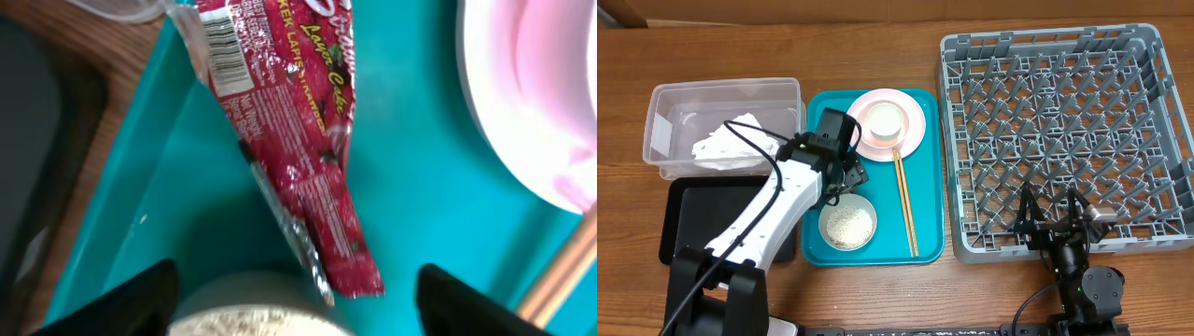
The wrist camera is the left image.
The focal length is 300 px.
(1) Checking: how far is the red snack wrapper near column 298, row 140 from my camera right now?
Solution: about 110 millimetres
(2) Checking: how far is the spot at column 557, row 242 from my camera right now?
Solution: about 167 millimetres
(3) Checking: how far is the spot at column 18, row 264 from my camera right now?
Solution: about 125 millimetres
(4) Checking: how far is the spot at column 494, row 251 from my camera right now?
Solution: about 165 millimetres
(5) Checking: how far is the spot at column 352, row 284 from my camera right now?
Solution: about 125 millimetres
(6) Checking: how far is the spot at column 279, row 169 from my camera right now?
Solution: about 112 millimetres
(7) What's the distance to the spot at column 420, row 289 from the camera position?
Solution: about 95 millimetres
